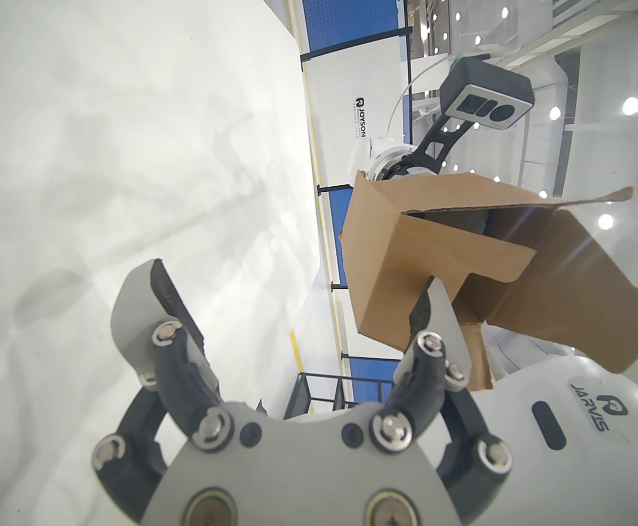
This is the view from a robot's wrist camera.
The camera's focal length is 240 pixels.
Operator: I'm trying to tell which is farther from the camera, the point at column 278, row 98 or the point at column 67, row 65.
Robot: The point at column 278, row 98
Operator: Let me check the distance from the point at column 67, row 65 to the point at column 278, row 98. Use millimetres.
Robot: 384 millimeters
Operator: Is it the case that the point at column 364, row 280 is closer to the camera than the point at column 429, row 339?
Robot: No
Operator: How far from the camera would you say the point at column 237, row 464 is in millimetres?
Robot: 49 millimeters
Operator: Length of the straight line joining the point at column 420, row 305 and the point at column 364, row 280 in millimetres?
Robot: 45 millimeters
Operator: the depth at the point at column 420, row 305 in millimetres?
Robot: 110 millimeters
